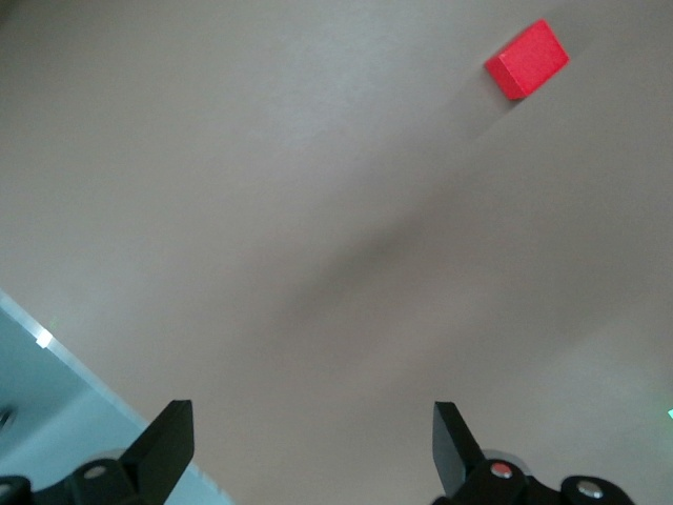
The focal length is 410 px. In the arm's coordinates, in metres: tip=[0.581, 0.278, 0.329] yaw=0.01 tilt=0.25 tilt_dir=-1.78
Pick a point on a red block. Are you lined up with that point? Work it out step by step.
Red block: at (533, 57)
Where the gripper would land: (345, 218)
Error right in the picture: about 0.180 m
Error up in the picture: about 0.164 m
Picture right, in the arm's axes = (cos(yaw), sin(yaw)) = (cos(0.01), sin(0.01)) = (1.000, 0.010)
Picture up, in the arm's axes = (-sin(yaw), cos(yaw)) = (-0.010, 1.000)
Move = error right * picture right + error up * picture up = 0.180 * (1.000, 0.010) + 0.164 * (-0.010, 1.000) = (0.178, 0.166) m
New position = tip + move = (0.581, 0.278) + (0.178, 0.166) = (0.759, 0.444) m
Distance to move = sqrt(0.178^2 + 0.166^2) = 0.243 m
Lined up (within 0.02 m)? 0.243 >= 0.02, so no
